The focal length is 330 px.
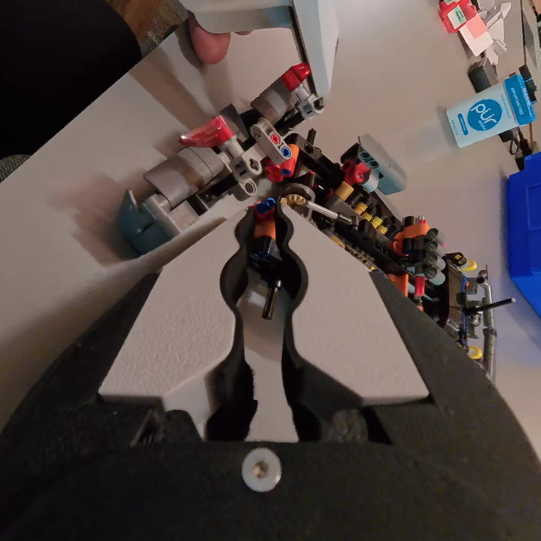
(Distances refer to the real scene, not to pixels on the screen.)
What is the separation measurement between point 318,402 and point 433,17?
563 millimetres

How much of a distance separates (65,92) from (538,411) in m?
0.58

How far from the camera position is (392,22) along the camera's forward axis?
13.09 inches

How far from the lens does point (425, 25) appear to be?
0.40m

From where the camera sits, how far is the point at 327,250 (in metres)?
0.10

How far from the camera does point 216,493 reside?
0.164 ft

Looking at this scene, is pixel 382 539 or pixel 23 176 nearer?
pixel 382 539

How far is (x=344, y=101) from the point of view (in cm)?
25.2

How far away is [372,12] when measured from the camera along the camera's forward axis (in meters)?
0.31

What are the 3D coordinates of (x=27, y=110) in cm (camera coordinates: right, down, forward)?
(-18.4, -12.2, 23.6)

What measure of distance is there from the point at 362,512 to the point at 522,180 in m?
0.58

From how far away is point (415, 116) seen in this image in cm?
33.1

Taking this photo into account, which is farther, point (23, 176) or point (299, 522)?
point (23, 176)

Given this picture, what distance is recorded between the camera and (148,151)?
14.4cm

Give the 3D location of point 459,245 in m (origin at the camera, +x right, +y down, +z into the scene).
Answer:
(0.195, -0.029, 0.346)

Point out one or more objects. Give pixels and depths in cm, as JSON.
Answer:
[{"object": "black axle", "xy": [272, 301], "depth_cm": 15.9}, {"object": "model", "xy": [362, 208], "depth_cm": 18.4}]

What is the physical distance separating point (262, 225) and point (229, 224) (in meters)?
0.03

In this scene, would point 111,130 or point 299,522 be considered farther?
point 111,130
